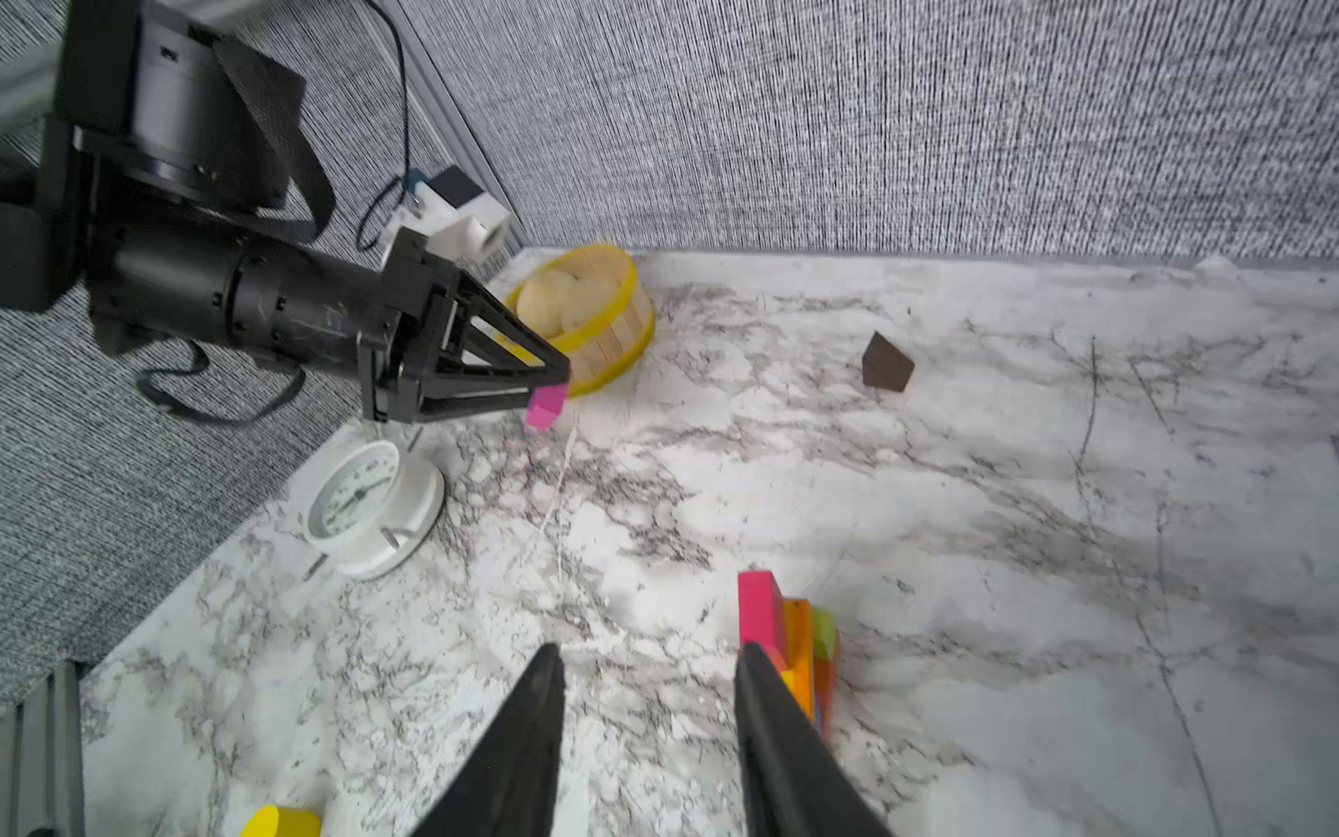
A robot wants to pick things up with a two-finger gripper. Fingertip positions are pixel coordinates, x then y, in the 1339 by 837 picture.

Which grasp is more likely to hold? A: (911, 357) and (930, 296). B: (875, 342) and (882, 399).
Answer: B

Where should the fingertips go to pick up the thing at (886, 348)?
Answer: [[856, 387], [910, 348]]

